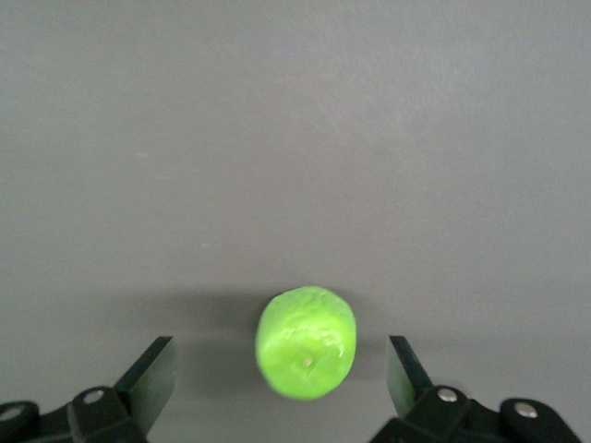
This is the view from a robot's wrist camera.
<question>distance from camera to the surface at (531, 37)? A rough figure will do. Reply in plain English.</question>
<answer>Approximately 0.27 m.</answer>
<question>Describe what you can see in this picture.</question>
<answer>A bright green, rounded object that looks like an apple sits on a plain grey surface between two black gripper fingers.</answer>
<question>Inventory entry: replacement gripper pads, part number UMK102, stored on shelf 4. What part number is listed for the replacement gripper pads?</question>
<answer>The part number listed for the replacement gripper pads is UMK102.</answer>
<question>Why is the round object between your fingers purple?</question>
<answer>It isn't purple; the round object is bright green.</answer>
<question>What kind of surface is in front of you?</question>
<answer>A plain, smooth grey surface</answer>
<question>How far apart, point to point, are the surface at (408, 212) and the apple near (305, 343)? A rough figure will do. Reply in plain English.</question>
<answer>Around 0.13 m, point to point.</answer>
